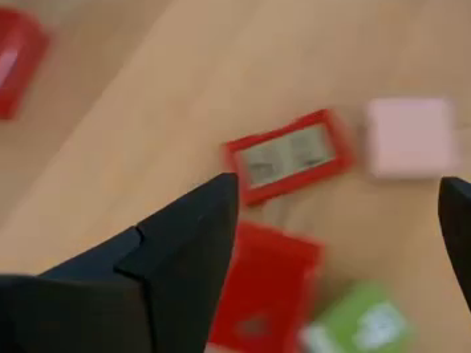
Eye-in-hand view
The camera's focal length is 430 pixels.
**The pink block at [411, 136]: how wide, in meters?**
0.048 m.

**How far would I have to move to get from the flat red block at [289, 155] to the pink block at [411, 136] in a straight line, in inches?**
2.6 in.

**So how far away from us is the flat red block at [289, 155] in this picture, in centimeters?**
22.9 cm.

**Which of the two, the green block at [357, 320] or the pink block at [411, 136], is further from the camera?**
The pink block.

